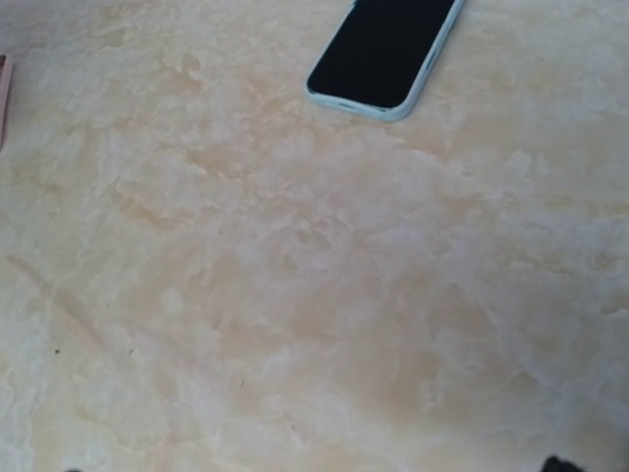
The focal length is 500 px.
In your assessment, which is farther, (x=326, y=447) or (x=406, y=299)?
(x=406, y=299)

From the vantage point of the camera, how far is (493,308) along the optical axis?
0.24 metres

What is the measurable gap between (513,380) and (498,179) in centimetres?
11.3

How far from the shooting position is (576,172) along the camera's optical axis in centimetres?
26.4

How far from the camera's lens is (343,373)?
0.25m

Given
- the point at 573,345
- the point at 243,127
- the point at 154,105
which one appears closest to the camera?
the point at 573,345

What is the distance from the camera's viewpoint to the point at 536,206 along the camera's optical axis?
26.1cm

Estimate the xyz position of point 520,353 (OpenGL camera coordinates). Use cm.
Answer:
(10.2, -5.7, -22.9)

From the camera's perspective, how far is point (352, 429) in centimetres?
23.2

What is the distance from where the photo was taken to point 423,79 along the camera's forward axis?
0.31 m

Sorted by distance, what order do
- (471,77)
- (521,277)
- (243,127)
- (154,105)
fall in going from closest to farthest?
(521,277), (471,77), (243,127), (154,105)

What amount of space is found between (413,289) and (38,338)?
0.24m

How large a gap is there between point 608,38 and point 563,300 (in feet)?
0.65

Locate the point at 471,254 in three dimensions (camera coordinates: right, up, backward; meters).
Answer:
(0.085, -0.009, -0.258)

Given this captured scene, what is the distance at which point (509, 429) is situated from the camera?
0.21 metres

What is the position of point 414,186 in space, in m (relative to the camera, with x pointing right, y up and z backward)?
(0.060, 0.029, -0.285)

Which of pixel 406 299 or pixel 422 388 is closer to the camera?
pixel 422 388

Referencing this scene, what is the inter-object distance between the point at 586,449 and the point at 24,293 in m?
0.35

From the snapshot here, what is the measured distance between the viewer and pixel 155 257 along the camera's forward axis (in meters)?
0.31

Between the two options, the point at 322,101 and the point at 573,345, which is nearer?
the point at 573,345

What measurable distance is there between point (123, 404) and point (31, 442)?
0.228ft

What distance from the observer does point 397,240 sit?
27.2cm

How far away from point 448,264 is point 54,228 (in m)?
0.27
